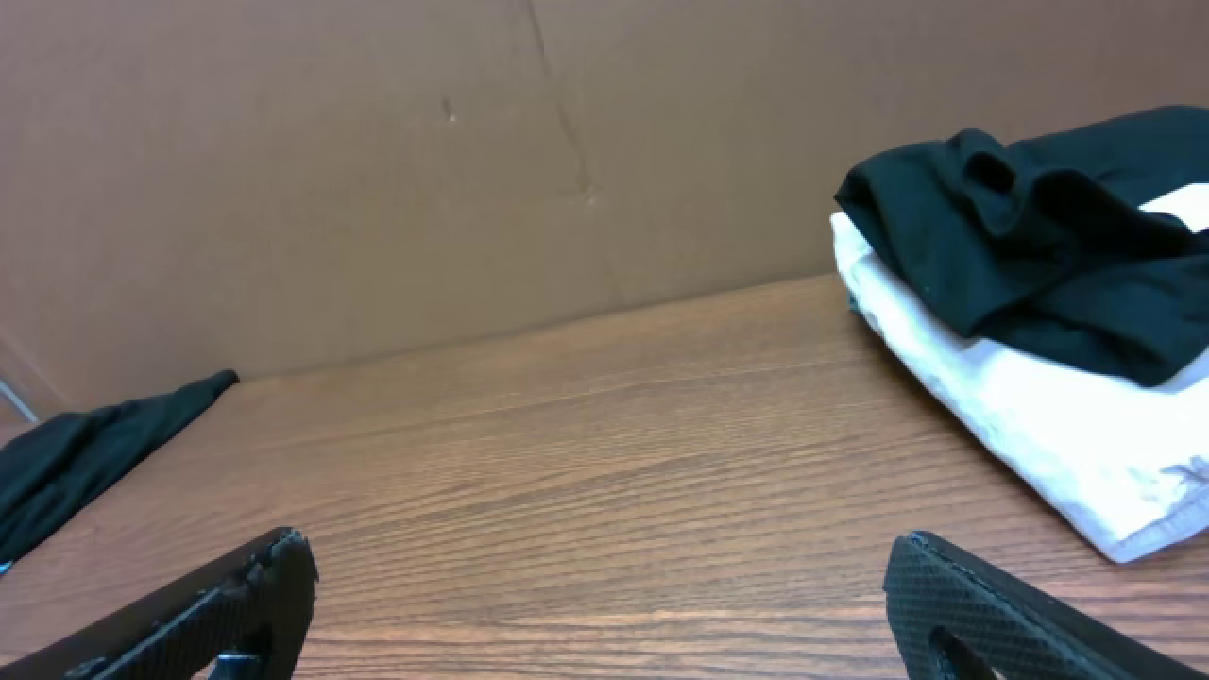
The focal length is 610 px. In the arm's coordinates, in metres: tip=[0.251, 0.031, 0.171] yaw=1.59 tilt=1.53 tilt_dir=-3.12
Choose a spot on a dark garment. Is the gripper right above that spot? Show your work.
Dark garment: at (1060, 272)
Spot straight below the gripper: below the image
Gap right in the image ≈ 0.205 m
Gap up in the image ≈ 0.203 m
Image right, in the arm's axes = (cos(yaw), sin(yaw)) = (cos(1.59), sin(1.59)) = (-0.019, 1.000)
Image up, in the arm's axes = (-sin(yaw), cos(yaw)) = (-1.000, -0.019)
Move = gap right × image right + gap up × image up = 0.205 × (-0.019, 1.000) + 0.203 × (-1.000, -0.019) = (-0.207, 0.201) m
New position = tip + move = (0.251, 0.031) + (-0.207, 0.201) = (0.044, 0.232) m
Length of the move = √((-0.207)² + 0.201²) = 0.289 m
Lined up (within 0.02 m)? 0.289 ≥ 0.02, so no
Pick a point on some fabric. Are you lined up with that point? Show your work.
Fabric: at (1102, 441)
Spot straight below the gripper: below the image
Gap right in the image ≈ 0.190 m
Gap up in the image ≈ 0.148 m
Image right, in the arm's axes = (cos(yaw), sin(yaw)) = (cos(1.59), sin(1.59)) = (-0.019, 1.000)
Image up, in the arm's axes = (-sin(yaw), cos(yaw)) = (-1.000, -0.019)
Move = gap right × image right + gap up × image up = 0.190 × (-0.019, 1.000) + 0.148 × (-1.000, -0.019) = (-0.152, 0.187) m
New position = tip + move = (0.251, 0.031) + (-0.152, 0.187) = (0.099, 0.218) m
Length of the move = √((-0.152)² + 0.187²) = 0.241 m
Lined up (within 0.02 m)? 0.241 ≥ 0.02, so no
